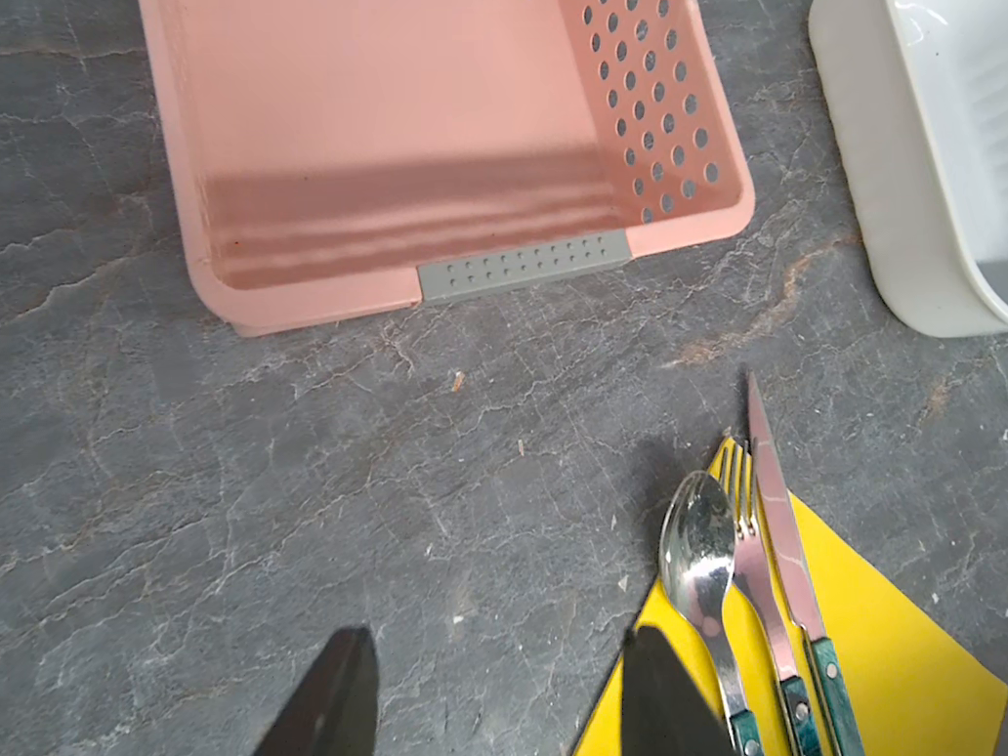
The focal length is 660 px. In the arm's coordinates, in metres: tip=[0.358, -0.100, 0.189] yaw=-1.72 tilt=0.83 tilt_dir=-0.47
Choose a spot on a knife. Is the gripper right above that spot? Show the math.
Knife: at (779, 515)
Spot straight below the gripper: (340, 578)
Offset right in the image: about 0.211 m
Offset up in the image: about 0.021 m
Image right, in the arm's axes = (cos(yaw), sin(yaw)) = (cos(-1.72), sin(-1.72)) = (-0.149, -0.989)
Image up, in the arm's axes = (-sin(yaw), cos(yaw)) = (0.989, -0.149)
Move = offset right * image right + offset up * image up = 0.211 * (-0.149, -0.989) + 0.021 * (0.989, -0.149) = (-0.011, -0.212) m
New position = tip + move = (0.358, -0.100) + (-0.011, -0.212) = (0.347, -0.312) m
Length of the move = sqrt((-0.011)^2 + (-0.212)^2) = 0.212 m
Lined up (within 0.02 m)? 0.212 >= 0.02, so no
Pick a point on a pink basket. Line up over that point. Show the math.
Pink basket: at (441, 100)
Spot straight below the gripper: (340, 578)
Offset right in the image: about 0.034 m
Offset up in the image: about 0.202 m
Image right, in the arm's axes = (cos(yaw), sin(yaw)) = (cos(-1.72), sin(-1.72)) = (-0.149, -0.989)
Image up, in the arm's axes = (-sin(yaw), cos(yaw)) = (0.989, -0.149)
Move = offset right * image right + offset up * image up = 0.034 * (-0.149, -0.989) + 0.202 * (0.989, -0.149) = (0.195, -0.064) m
New position = tip + move = (0.358, -0.100) + (0.195, -0.064) = (0.553, -0.164) m
Length of the move = sqrt(0.195^2 + (-0.064)^2) = 0.205 m
Lined up already (within 0.02 m)? 0.205 >= 0.02, so no
